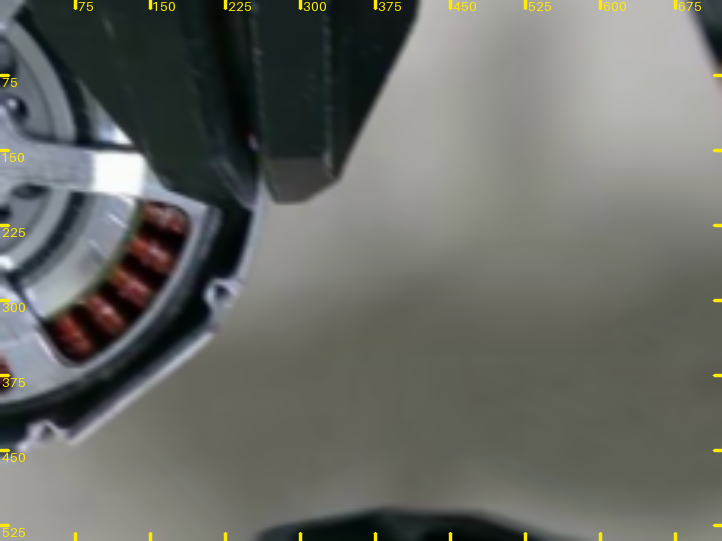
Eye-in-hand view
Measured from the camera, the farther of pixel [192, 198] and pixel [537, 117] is pixel [537, 117].
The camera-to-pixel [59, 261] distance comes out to 10 centimetres.
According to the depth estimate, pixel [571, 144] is 15 centimetres from the camera.
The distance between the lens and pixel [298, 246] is 15 centimetres.
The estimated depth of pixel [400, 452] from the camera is 16 centimetres.
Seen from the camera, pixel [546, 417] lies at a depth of 16 centimetres.
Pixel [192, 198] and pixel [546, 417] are 10 centimetres apart.
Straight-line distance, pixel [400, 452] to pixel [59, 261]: 8 centimetres.
